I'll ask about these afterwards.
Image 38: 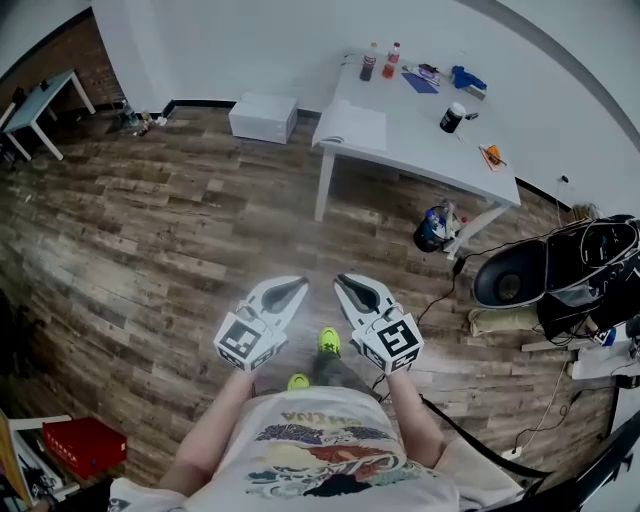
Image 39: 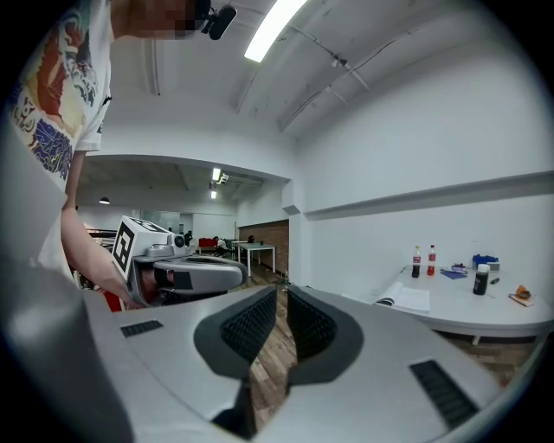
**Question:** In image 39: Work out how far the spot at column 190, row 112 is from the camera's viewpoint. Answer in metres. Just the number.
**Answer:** 1.58

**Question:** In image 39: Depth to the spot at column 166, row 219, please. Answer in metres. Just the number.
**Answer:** 4.91

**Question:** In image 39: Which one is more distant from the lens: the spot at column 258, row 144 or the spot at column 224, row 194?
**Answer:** spot at column 224, row 194

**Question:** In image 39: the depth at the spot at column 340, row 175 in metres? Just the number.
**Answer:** 1.71

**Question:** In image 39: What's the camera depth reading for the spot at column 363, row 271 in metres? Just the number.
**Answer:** 1.46

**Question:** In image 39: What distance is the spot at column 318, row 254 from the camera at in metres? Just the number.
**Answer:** 2.20

